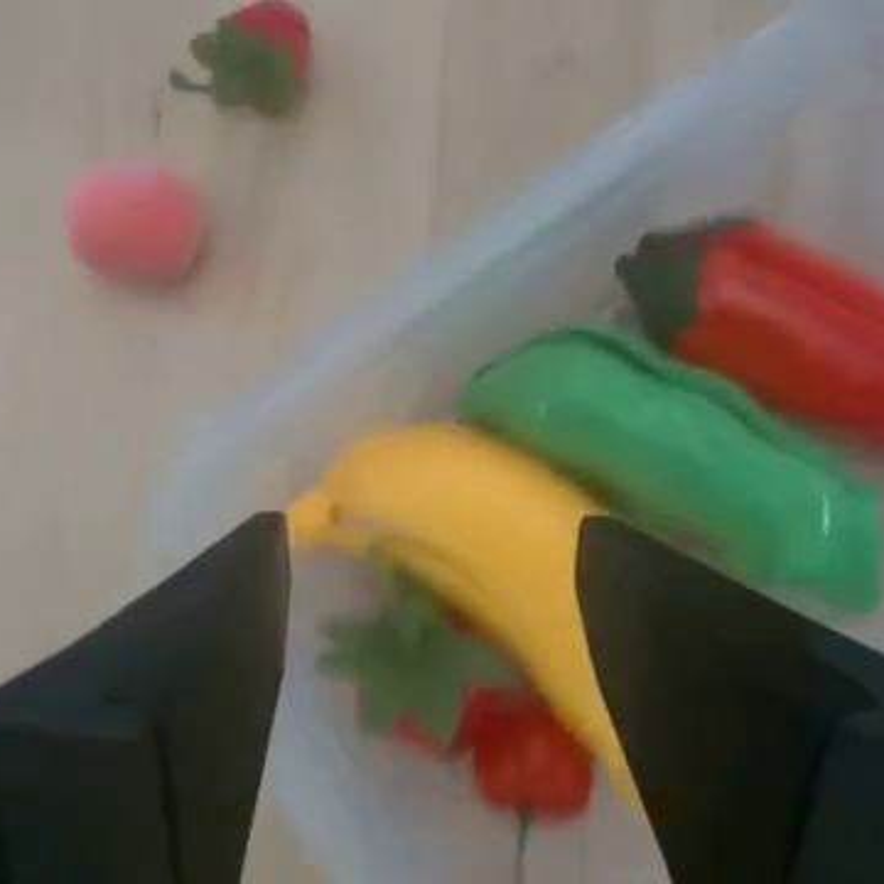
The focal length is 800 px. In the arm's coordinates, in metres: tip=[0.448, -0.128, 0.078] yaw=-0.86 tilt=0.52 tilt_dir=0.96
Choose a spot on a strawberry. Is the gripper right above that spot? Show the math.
Strawberry: pixel (411, 659)
Where the gripper would land: (439, 571)
Error right in the picture: about -0.006 m
Error up in the picture: about -0.017 m
Picture right, in the arm's axes = (cos(yaw), sin(yaw)) = (cos(-0.86), sin(-0.86)) = (0.652, -0.758)
Picture up, in the arm's axes = (-sin(yaw), cos(yaw)) = (0.758, 0.652)
Move = error right * picture right + error up * picture up = -0.006 * (0.652, -0.758) + (-0.017) * (0.758, 0.652) = (-0.017, -0.007) m
Goal = tip + move = (0.448, -0.128) + (-0.017, -0.007) = (0.431, -0.135) m
Distance to move = sqrt((-0.017)^2 + (-0.007)^2) = 0.018 m
Lined up (within 0.02 m)? 0.018 < 0.02, so yes
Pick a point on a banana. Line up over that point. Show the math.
Banana: pixel (477, 553)
Where the gripper would land: (439, 571)
Error right in the picture: about 0.008 m
Error up in the picture: about 0.003 m
Picture right, in the arm's axes = (cos(yaw), sin(yaw)) = (cos(-0.86), sin(-0.86)) = (0.652, -0.758)
Picture up, in the arm's axes = (-sin(yaw), cos(yaw)) = (0.758, 0.652)
Move = error right * picture right + error up * picture up = 0.008 * (0.652, -0.758) + 0.003 * (0.758, 0.652) = (0.007, -0.004) m
Goal = tip + move = (0.448, -0.128) + (0.007, -0.004) = (0.455, -0.132) m
Distance to move = sqrt(0.007^2 + (-0.004)^2) = 0.008 m
Lined up already (within 0.02 m)? 0.008 < 0.02, so yes
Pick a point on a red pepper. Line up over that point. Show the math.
Red pepper: pixel (821, 357)
Where the gripper would land: (439, 571)
Error right in the picture: about 0.076 m
Error up in the picture: about 0.040 m
Picture right, in the arm's axes = (cos(yaw), sin(yaw)) = (cos(-0.86), sin(-0.86)) = (0.652, -0.758)
Picture up, in the arm's axes = (-sin(yaw), cos(yaw)) = (0.758, 0.652)
Move = error right * picture right + error up * picture up = 0.076 * (0.652, -0.758) + 0.040 * (0.758, 0.652) = (0.080, -0.032) m
Goal = tip + move = (0.448, -0.128) + (0.080, -0.032) = (0.528, -0.160) m
Distance to move = sqrt(0.080^2 + (-0.032)^2) = 0.086 m
Lined up already (within 0.02 m)? 0.086 >= 0.02, so no
